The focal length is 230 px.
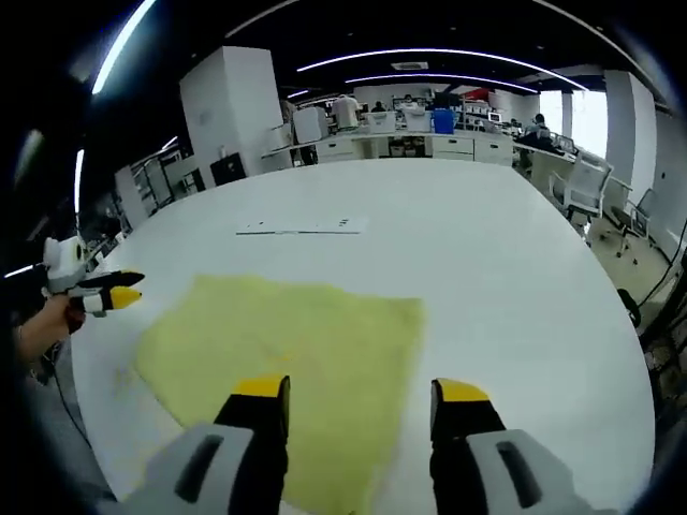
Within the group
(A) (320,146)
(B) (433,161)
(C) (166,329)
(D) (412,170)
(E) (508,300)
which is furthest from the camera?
(A) (320,146)

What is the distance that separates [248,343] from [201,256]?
1.028ft

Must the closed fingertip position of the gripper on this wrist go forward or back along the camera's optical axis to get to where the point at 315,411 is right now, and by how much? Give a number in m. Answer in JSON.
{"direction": "forward", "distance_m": 0.029}

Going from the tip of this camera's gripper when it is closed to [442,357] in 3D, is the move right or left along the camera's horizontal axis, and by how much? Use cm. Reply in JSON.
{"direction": "right", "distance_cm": 6.5}

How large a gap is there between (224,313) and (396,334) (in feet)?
0.704

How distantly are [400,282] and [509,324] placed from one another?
0.135 meters

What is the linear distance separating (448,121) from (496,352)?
2.276 m

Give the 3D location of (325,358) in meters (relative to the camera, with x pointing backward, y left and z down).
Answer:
(-0.193, 0.027, 0.076)

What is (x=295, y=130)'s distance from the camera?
78.67 inches

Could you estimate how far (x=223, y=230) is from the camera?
1.646ft

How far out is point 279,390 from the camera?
0.084 metres

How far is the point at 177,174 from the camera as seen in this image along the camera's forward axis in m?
4.086

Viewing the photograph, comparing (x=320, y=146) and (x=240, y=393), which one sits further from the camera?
(x=320, y=146)

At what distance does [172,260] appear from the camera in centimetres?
43.5

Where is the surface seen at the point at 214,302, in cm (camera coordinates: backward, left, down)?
(-27.8, 20.4, 4.0)

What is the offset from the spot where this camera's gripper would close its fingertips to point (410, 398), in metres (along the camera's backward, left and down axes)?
(-0.029, -0.032, 0.043)

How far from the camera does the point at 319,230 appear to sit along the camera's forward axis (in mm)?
395

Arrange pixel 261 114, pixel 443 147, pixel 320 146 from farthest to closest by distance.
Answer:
pixel 261 114, pixel 320 146, pixel 443 147

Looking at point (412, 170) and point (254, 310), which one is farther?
point (412, 170)

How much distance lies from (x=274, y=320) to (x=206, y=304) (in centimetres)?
13.1

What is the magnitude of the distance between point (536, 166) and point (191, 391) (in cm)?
374.9

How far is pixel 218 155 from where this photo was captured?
222.1 centimetres

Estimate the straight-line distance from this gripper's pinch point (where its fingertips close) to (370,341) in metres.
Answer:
0.075

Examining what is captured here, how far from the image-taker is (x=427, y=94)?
14.759ft

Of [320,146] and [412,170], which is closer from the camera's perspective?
[412,170]

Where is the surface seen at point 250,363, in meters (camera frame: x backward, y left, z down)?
(-0.197, 0.105, 0.089)

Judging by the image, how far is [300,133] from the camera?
2012 mm
